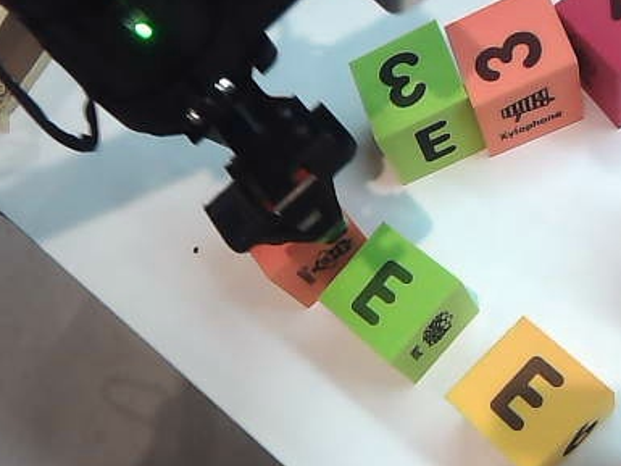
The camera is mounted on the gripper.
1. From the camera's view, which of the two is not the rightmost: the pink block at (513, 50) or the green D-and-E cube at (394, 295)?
the green D-and-E cube
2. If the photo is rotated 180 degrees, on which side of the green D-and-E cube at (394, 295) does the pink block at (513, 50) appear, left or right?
left
